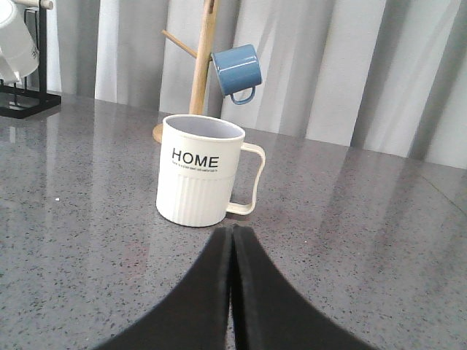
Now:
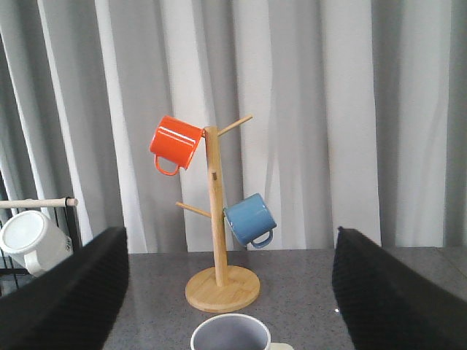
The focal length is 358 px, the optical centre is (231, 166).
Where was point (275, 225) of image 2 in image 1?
[260, 82]
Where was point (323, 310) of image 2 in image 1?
[287, 170]
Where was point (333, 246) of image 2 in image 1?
[305, 135]
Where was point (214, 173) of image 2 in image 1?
[212, 3]
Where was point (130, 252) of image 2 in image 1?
[97, 98]
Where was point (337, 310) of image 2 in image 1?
[301, 173]
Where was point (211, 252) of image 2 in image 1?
hidden
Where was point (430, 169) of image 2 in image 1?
[421, 75]
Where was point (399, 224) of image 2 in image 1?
[373, 127]
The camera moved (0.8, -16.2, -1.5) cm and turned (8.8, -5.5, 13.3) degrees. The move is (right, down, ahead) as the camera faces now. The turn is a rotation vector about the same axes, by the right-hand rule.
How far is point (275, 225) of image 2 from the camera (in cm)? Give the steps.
Match in image 1: (260, 82)
Lens distortion: small
Corrected for the turn = (260, 82) rotated by (-8.8, 5.5, -13.3) degrees = (280, 129)
Parallax in y = 129 - 225 = -96 px
Pixels from centre = 129 - 166 = -37 px
Depth = (focal length · move down - pixels from centre · move ahead) / parallax = (358 · (-16.2) - (-37) · (-1.5)) / (-96) = (-5799.6 - 55.5) / (-96) = -5855.1 / (-96) = 61.0 cm
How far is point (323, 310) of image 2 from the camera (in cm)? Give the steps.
Match in image 1: (287, 170)
Lens distortion: small
Corrected for the turn = (287, 170) rotated by (-8.8, 5.5, -13.3) degrees = (329, 208)
Parallax in y = 208 - 310 = -102 px
Pixels from centre = 208 - 166 = 42 px
Depth = (focal length · move down - pixels from centre · move ahead) / parallax = (358 · (-16.2) - 42 · (-1.5)) / (-102) = (-5799.6 - (-63)) / (-102) = -5736.6 / (-102) = 56.2 cm
